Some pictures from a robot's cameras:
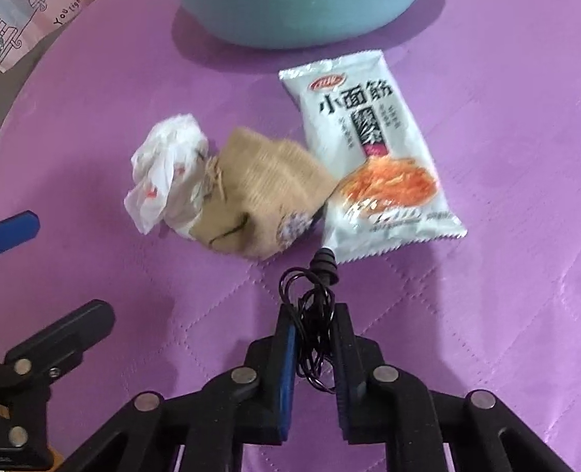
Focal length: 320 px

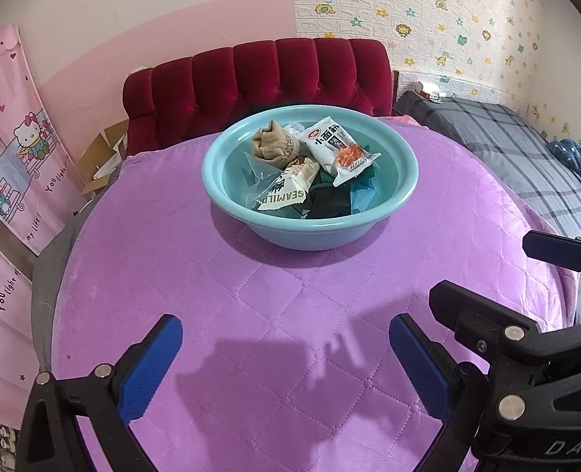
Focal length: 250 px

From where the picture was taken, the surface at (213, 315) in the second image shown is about 26.4 cm away.
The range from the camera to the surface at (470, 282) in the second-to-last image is 14.0 cm.
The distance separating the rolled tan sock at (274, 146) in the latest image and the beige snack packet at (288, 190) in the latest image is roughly 7.7 cm.
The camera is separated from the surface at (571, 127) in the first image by 14.3 cm.
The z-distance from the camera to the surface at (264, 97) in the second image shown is 94.4 cm.
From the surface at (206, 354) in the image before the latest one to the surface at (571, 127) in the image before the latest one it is 27.6 cm.
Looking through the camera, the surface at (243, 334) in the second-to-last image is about 16.2 cm away.
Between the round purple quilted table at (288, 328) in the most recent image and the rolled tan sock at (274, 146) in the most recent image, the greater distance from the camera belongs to the rolled tan sock.
